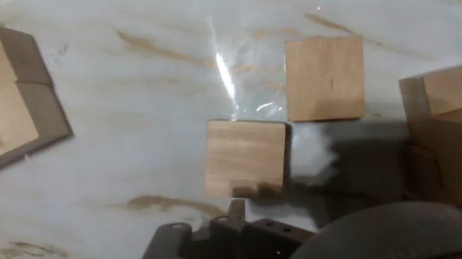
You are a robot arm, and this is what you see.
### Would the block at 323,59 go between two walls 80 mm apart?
yes

